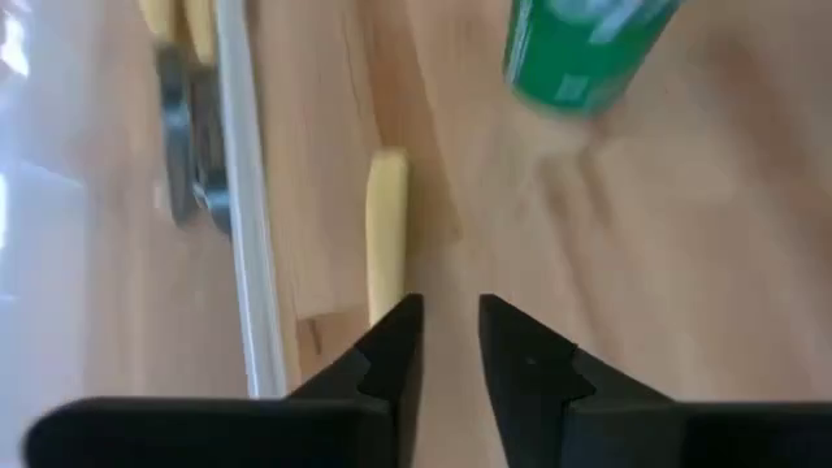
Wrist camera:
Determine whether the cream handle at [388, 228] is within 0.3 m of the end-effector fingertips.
yes

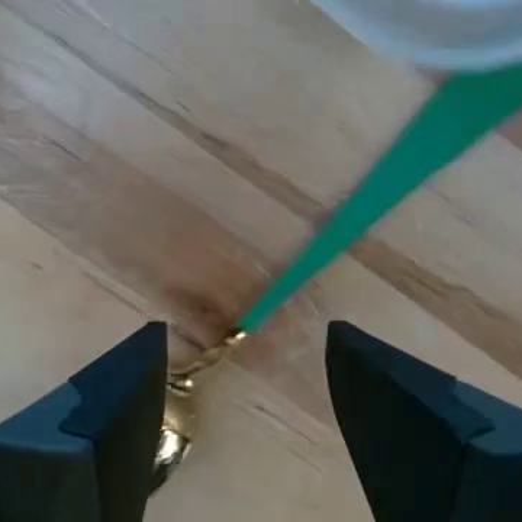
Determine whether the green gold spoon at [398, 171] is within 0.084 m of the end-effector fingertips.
yes

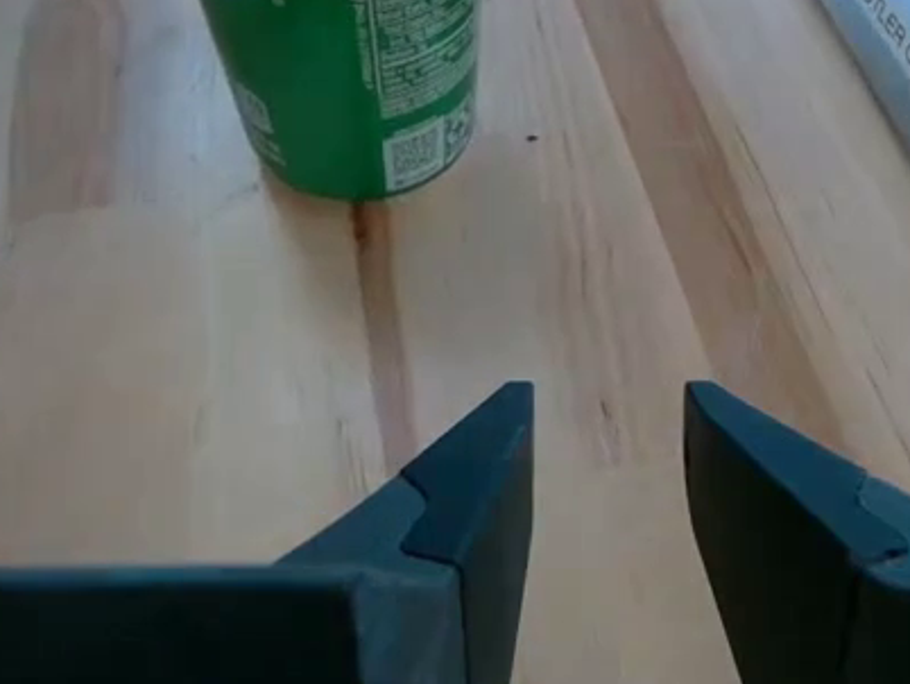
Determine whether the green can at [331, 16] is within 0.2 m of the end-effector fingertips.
yes

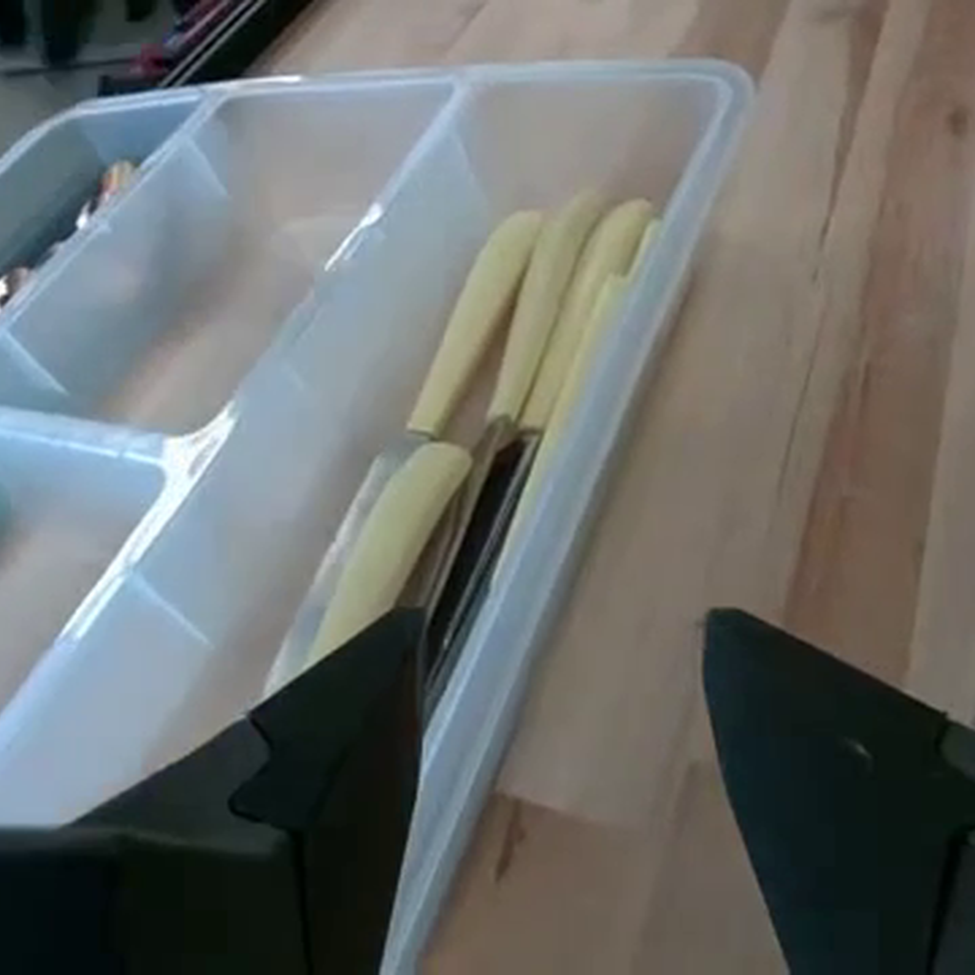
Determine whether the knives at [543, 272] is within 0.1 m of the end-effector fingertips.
no

